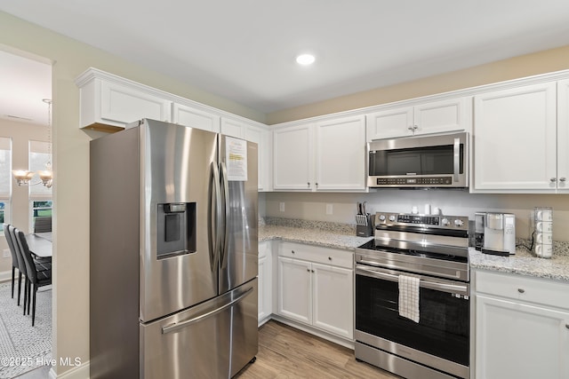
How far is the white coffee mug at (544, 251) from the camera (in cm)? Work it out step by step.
Edges: (534, 251), (552, 251)
Real span ≈ 13.2 cm
Span in pixels = 552 − 534 = 18 px
Focal length ≈ 260 px
Distance from the camera = focal length × real span ÷ span in pixels = 260 × 13.2 ÷ 18 = 190.7 cm
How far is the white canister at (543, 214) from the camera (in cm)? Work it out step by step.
Edges: (534, 214), (552, 214)
Real span ≈ 13.2 cm
Span in pixels = 552 − 534 = 18 px
Distance from the camera = focal length × real span ÷ span in pixels = 260 × 13.2 ÷ 18 = 190.7 cm
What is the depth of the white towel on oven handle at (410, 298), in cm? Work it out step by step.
Edges: (408, 275), (408, 319)
Real span ≈ 32.4 cm
Span in pixels = 319 − 275 = 44 px
Distance from the camera = focal length × real span ÷ span in pixels = 260 × 32.4 ÷ 44 = 191.5 cm
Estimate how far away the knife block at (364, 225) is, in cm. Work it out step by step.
Edges: (366, 213), (366, 237)
Real span ≈ 24.6 cm
Span in pixels = 237 − 213 = 24 px
Distance from the camera = focal length × real span ÷ span in pixels = 260 × 24.6 ÷ 24 = 266.5 cm
